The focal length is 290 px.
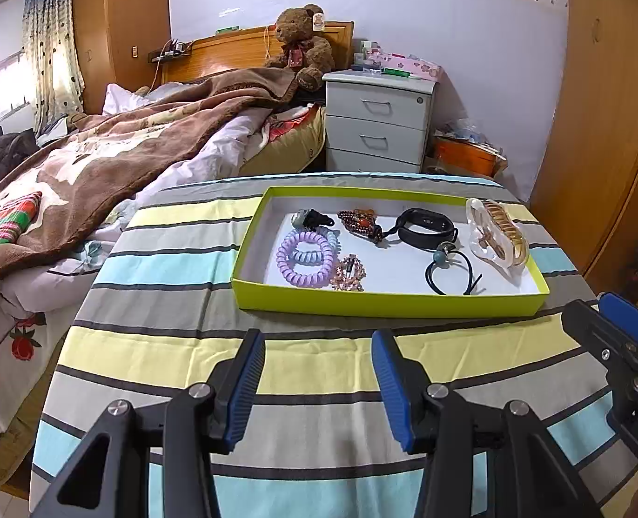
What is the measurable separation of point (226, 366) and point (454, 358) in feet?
0.578

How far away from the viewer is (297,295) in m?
0.208

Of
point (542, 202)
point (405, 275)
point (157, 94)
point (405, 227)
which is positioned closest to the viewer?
point (405, 275)

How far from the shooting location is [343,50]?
1117 millimetres

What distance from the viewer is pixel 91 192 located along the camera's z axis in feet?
1.580

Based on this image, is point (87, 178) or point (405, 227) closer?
point (405, 227)

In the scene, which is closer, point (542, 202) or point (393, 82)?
point (393, 82)

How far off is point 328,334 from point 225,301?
0.093 meters

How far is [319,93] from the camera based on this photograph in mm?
1035

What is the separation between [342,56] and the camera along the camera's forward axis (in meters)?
1.131

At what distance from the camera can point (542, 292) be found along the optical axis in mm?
205

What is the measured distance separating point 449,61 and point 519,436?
1498 mm

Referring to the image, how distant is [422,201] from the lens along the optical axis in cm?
31.5

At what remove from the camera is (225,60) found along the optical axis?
1.403 metres

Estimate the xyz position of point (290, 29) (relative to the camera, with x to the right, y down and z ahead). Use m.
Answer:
(-0.120, -0.973, 0.924)

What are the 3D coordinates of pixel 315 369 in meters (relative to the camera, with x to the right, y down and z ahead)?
(-0.003, 0.078, 0.191)

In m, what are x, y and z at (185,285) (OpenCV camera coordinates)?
(-0.126, 0.025, 0.248)

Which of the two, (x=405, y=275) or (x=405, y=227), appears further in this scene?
(x=405, y=227)

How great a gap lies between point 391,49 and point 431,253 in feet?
4.379

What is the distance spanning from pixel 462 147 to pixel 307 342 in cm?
120.2

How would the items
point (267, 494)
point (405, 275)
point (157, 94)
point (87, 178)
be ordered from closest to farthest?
point (267, 494) → point (405, 275) → point (87, 178) → point (157, 94)

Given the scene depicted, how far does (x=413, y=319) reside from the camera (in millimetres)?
223

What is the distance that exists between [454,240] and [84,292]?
0.570m
